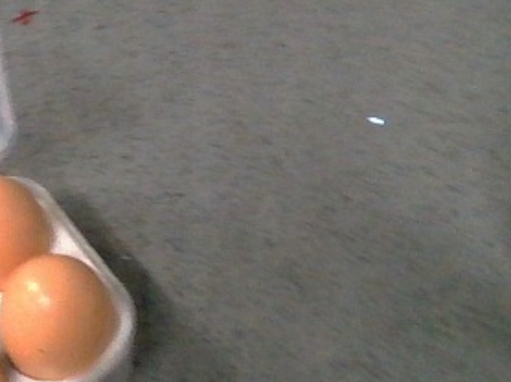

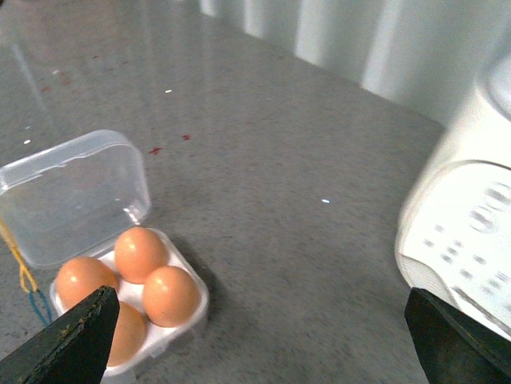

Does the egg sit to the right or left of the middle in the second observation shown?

Left.

